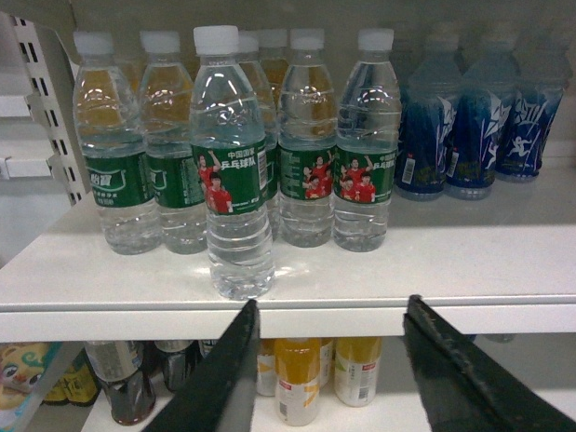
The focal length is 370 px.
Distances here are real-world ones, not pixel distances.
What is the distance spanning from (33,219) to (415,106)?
0.682 metres

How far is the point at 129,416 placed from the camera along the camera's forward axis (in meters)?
0.528

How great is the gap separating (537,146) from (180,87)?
1.707ft

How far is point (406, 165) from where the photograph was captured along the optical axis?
0.530 meters

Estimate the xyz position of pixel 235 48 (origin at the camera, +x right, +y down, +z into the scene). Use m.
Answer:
(-0.037, -0.120, 0.270)

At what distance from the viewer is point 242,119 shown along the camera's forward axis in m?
0.283

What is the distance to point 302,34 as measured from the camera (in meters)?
0.348

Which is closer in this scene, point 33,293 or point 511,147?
point 33,293

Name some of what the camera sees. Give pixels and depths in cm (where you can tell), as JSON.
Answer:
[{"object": "water bottle", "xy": [231, 171]}, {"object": "white shelf", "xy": [472, 263], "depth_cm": 39.8}]

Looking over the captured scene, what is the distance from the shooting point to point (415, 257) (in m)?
0.412

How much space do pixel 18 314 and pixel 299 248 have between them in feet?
0.925

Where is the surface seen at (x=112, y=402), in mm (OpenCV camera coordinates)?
(-249, 264, 521)

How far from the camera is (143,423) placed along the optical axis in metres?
0.540

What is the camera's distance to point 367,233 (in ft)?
1.350

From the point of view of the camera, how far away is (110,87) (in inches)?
13.84

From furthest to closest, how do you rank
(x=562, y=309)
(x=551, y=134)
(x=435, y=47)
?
(x=551, y=134)
(x=435, y=47)
(x=562, y=309)

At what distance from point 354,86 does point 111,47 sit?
229mm

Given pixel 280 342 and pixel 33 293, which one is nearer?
pixel 33 293
